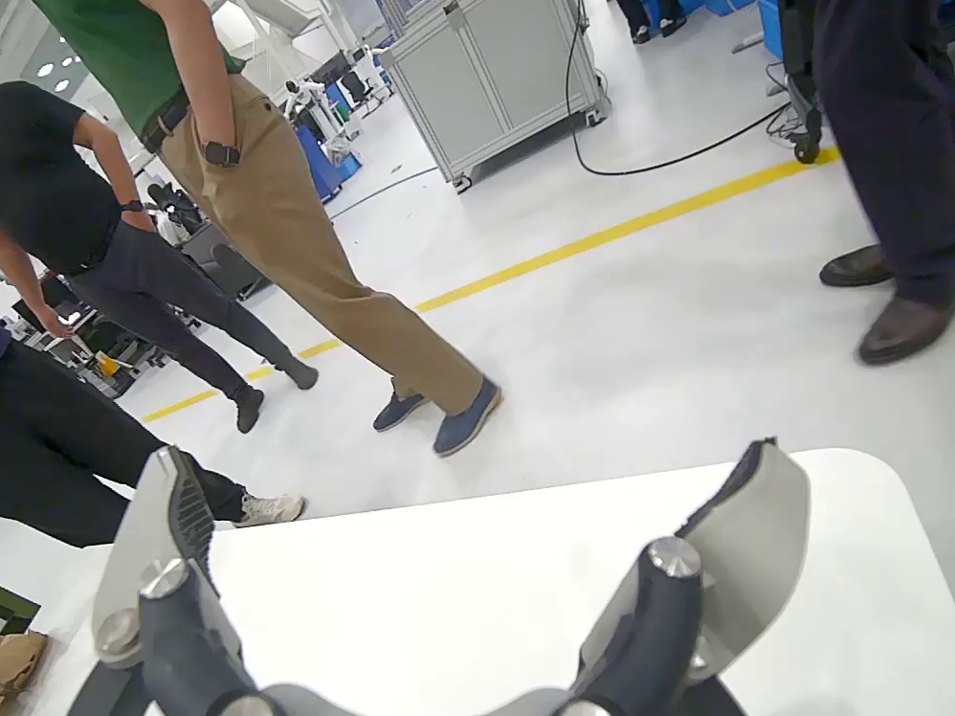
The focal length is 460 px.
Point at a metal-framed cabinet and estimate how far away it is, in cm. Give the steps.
Location: (488, 56)
Opposite edges: (404, 104), (582, 14)
Span in the image = √((582 - 404)² + (104 - 14)²) = 199 px
Physical span ≈ 94.9 cm
Depth = focal length × physical span / span in the image = 460 × 94.9 / 199 = 219.4 cm
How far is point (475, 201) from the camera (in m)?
2.487
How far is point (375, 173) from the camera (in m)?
3.847
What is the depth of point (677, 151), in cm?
176.5
